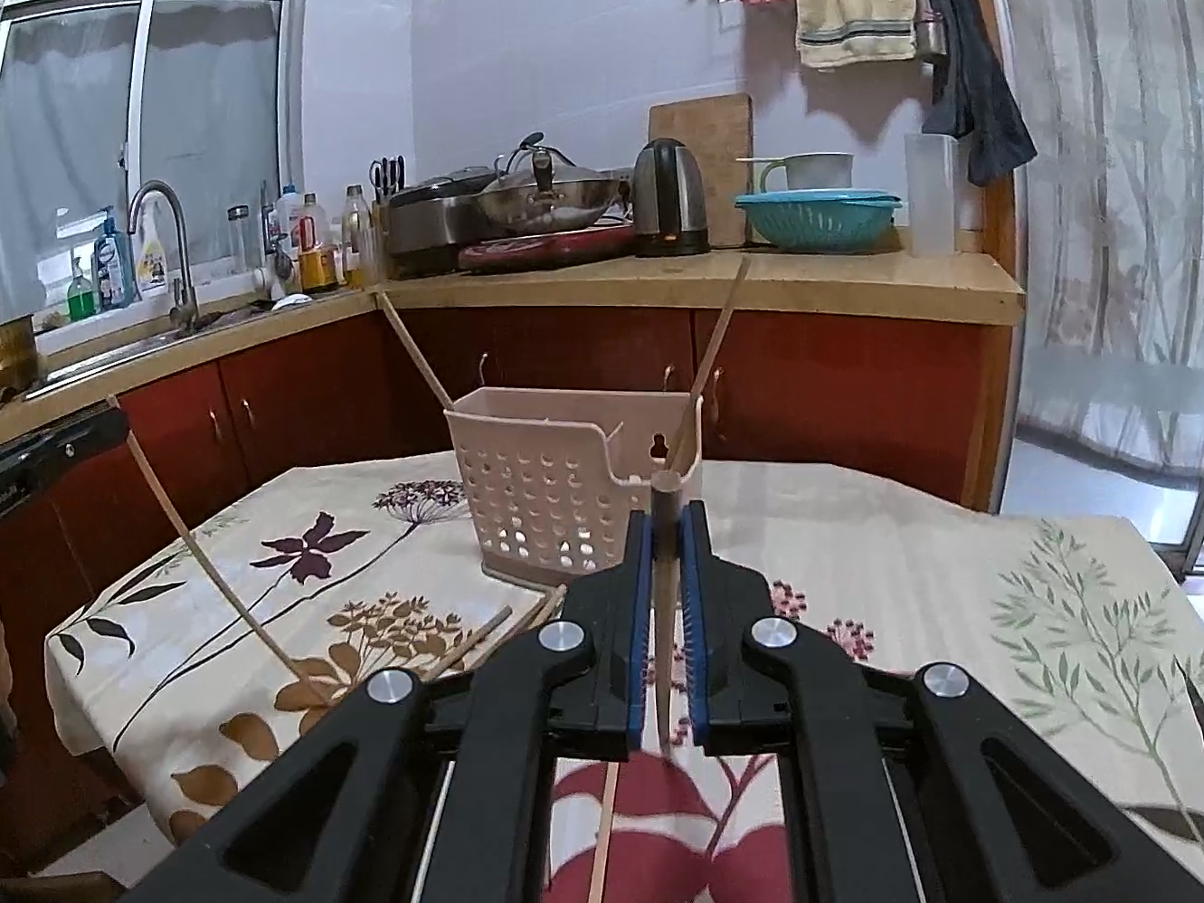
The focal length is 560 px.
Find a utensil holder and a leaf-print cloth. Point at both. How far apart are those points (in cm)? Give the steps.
Utensil holder: pixel (555, 470), depth ≈ 37.0 cm
Leaf-print cloth: pixel (912, 580), depth ≈ 38.1 cm
Gap in the image plane ≈ 28.0 cm
Depth gap = 38.1 − 37.0 = 1.1 cm
Distance = √(gap in the image plane² + depth gap²) = √(28.0² + 1.1²) = 28.0 cm
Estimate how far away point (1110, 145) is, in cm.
89.7
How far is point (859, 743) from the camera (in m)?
0.052
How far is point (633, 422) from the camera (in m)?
0.406
